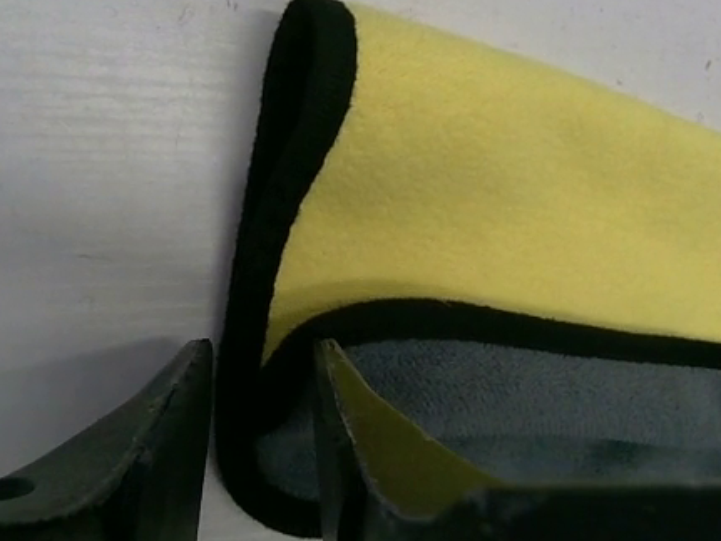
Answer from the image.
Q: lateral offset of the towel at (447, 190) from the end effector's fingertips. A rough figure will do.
right 47 millimeters
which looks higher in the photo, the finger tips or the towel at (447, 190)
the towel at (447, 190)
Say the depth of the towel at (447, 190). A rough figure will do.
172 millimeters
